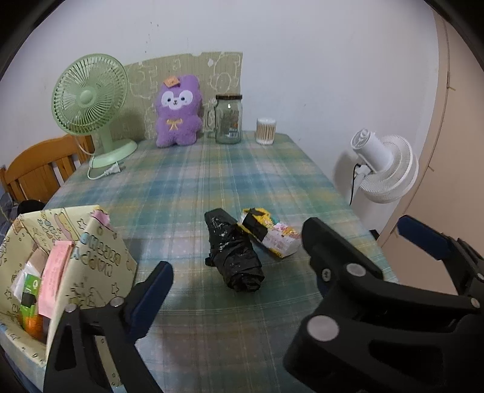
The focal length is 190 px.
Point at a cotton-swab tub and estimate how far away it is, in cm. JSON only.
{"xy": [266, 131], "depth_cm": 48.5}
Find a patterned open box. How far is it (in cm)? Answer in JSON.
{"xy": [100, 251], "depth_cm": 12.3}
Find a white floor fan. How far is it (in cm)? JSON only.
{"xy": [381, 166], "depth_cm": 51.6}
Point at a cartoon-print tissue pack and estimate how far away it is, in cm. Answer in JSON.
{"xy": [272, 236], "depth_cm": 20.0}
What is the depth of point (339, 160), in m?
0.719
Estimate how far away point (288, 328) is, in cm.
15.6
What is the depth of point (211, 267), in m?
0.209
